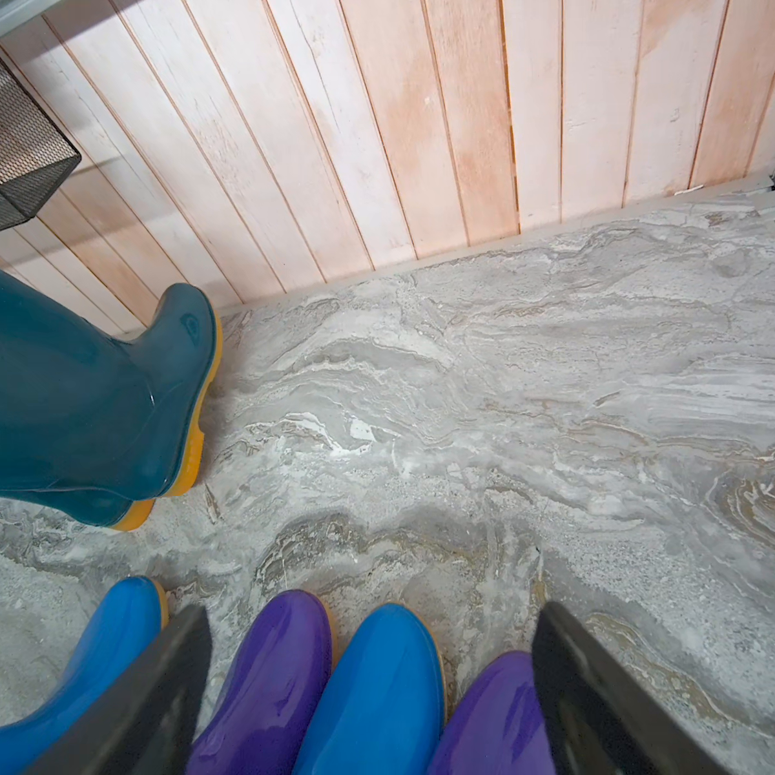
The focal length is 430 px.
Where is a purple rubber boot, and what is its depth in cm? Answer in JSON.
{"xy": [251, 738], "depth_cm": 29.1}
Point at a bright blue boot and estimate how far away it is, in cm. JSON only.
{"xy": [376, 724], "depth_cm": 27.9}
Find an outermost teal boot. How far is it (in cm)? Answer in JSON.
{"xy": [35, 410], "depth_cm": 34.4}
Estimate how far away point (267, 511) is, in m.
0.454
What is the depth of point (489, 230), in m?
0.557
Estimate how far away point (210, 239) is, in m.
0.602
